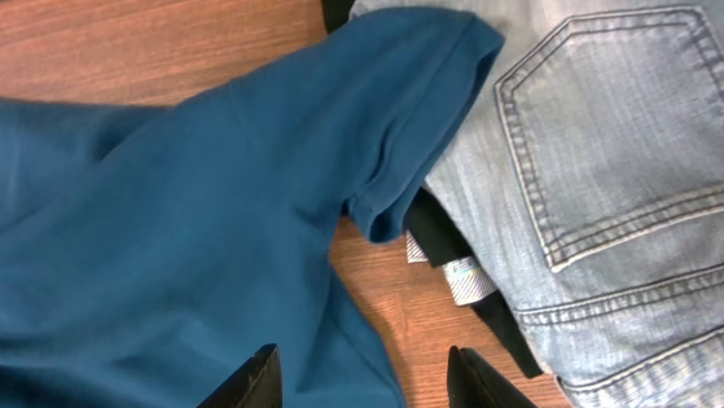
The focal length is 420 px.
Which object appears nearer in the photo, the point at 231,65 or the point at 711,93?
the point at 711,93

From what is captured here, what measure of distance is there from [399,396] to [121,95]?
306 mm

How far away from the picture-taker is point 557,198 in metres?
0.23

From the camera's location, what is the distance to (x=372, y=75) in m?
0.22

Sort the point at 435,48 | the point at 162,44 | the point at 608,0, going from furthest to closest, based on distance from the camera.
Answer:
the point at 162,44 → the point at 608,0 → the point at 435,48

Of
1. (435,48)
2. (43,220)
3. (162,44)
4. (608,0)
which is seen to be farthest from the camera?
(162,44)

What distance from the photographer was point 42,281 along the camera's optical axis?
30.5cm

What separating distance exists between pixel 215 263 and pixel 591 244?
23.4 cm

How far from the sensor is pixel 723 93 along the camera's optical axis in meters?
0.22

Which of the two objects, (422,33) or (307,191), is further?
(307,191)

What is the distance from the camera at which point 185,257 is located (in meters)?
0.29

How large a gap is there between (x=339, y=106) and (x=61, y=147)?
0.21m

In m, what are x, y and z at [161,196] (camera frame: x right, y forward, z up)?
(-0.134, 0.285, 0.005)

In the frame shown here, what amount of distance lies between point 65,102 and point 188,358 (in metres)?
0.22

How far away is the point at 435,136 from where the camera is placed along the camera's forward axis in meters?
0.22

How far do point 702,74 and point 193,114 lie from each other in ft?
0.97

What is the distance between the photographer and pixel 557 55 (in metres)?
0.24

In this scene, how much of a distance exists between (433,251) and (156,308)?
19.9 cm

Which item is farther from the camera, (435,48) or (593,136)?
(593,136)

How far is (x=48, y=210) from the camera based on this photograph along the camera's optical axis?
0.944 ft

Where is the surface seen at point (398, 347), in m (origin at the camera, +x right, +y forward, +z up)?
(0.027, 0.305, -0.105)

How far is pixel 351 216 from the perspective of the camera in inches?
11.09

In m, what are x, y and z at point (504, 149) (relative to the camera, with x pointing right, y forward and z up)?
(0.079, 0.230, 0.030)
